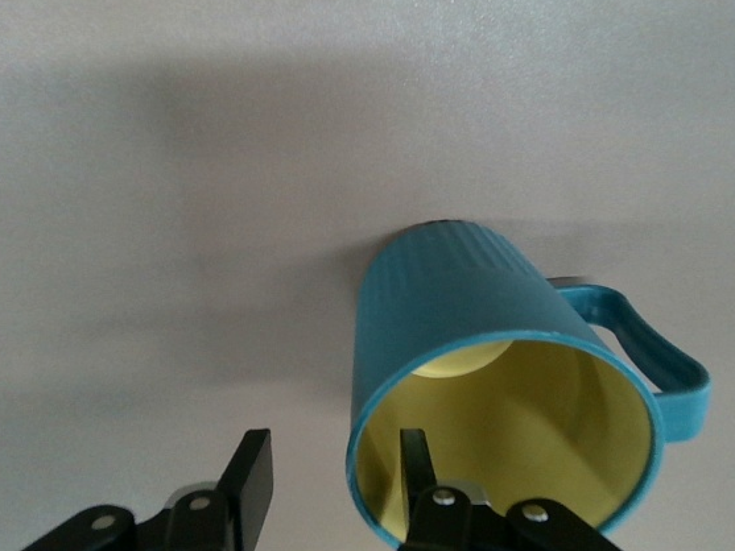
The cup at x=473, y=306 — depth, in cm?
12.8

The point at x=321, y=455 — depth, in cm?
24.4

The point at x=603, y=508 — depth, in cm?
14.1

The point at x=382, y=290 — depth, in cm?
16.7

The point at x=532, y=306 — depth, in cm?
12.8

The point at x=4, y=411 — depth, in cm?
22.9

